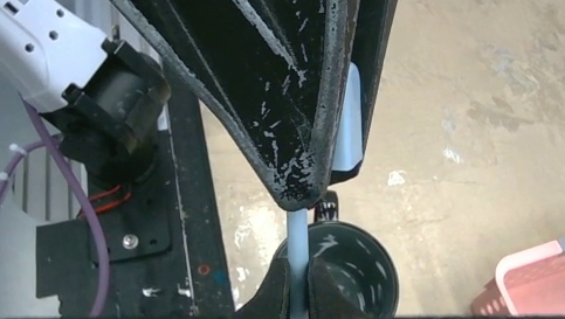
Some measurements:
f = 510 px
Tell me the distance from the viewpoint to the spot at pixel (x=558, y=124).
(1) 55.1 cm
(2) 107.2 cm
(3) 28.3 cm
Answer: (1) 55.1 cm
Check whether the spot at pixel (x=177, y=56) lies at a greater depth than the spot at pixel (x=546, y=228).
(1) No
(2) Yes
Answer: (1) No
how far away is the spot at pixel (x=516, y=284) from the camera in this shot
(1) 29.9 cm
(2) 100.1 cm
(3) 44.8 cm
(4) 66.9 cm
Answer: (3) 44.8 cm
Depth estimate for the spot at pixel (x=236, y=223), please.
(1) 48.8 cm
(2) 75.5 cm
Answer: (1) 48.8 cm
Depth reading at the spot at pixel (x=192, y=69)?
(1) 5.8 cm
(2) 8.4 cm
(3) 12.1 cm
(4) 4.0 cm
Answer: (3) 12.1 cm
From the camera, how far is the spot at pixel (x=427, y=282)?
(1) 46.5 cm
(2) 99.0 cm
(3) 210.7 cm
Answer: (1) 46.5 cm
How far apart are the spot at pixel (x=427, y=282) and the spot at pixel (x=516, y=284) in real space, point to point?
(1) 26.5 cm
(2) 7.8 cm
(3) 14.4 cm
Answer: (2) 7.8 cm
